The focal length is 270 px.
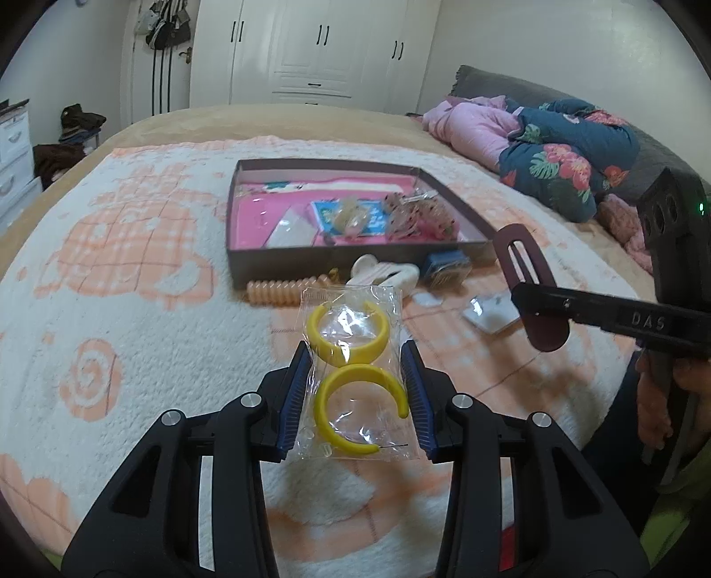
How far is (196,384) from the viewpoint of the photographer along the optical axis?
13.8 cm

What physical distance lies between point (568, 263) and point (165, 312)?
549 millimetres

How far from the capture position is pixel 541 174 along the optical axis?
0.610m

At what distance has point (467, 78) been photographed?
163.2 centimetres

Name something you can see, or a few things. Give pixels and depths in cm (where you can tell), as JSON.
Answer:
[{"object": "peach coil hair tie", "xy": [285, 291]}, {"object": "dark shallow box", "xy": [311, 262], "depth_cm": 21.6}]

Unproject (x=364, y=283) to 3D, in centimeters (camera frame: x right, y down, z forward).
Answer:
(0.7, 0.0, 20.7)

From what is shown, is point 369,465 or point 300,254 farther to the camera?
point 300,254

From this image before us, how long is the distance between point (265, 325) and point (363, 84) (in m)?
2.895

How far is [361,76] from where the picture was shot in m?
2.172

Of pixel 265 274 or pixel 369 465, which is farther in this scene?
pixel 265 274

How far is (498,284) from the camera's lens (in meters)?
0.281

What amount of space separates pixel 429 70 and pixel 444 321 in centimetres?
315.1

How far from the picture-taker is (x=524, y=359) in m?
0.195

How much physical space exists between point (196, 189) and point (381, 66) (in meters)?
2.802

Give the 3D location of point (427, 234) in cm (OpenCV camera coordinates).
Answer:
(8.0, -5.3, 29.1)

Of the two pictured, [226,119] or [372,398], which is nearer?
[372,398]

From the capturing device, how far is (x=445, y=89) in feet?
6.949

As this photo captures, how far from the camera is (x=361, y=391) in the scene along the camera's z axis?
9.8 cm
